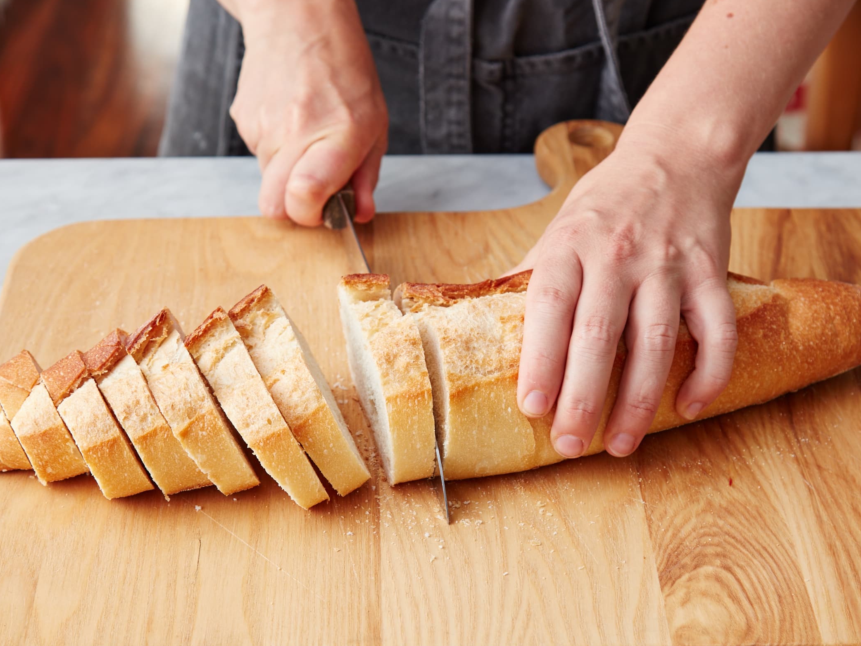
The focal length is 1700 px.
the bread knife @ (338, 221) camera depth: 0.841 m
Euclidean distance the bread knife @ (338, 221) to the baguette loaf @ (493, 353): 0.162 m
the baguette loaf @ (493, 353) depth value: 0.710 m
